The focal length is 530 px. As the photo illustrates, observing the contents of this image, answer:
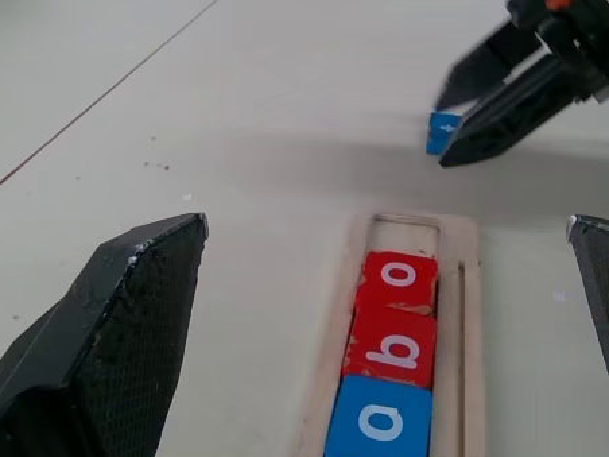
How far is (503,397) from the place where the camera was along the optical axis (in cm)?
18.5

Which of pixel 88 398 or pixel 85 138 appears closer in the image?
pixel 88 398

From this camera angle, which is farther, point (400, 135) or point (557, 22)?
point (400, 135)

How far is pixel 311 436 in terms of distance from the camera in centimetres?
17.2

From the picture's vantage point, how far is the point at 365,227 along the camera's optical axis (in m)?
0.249

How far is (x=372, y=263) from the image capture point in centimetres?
22.3

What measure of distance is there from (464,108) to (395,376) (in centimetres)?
18.7

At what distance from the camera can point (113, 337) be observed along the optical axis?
0.068 meters

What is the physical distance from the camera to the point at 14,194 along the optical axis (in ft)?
0.890

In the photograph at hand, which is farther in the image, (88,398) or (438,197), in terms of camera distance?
(438,197)

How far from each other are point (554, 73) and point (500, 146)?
0.047 m

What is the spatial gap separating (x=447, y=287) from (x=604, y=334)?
13.2 centimetres

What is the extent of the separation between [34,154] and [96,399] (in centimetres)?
27.3

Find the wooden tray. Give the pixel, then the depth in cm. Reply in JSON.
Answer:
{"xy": [472, 316], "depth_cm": 20.8}

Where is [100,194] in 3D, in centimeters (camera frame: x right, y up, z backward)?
(-10.2, 1.7, -27.2)

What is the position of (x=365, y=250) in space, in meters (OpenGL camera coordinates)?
(0.027, -0.010, -0.238)

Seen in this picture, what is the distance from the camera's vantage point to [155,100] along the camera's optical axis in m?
0.344

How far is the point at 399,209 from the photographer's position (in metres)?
0.261
